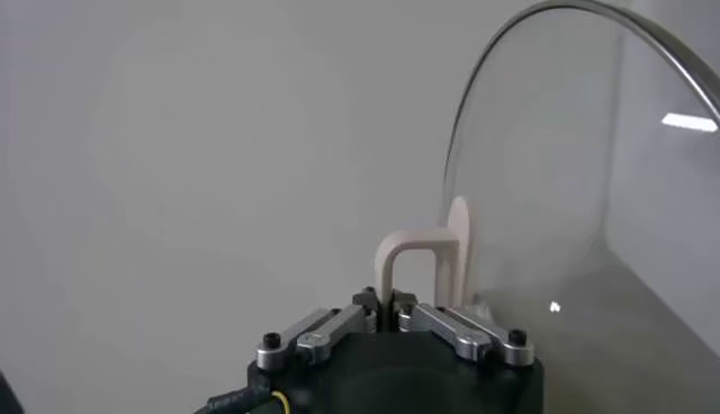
If I drew a straight line from the surface at [241, 147] to the surface at [408, 189], how long would it be? A rough figure will do.
about 12 in
is the surface at [455, 52] nearer to camera compared to the surface at [83, 102]
Answer yes or no.
yes
Estimate how far from the lens the surface at [408, 189] is. A rough figure will do.
about 24 in
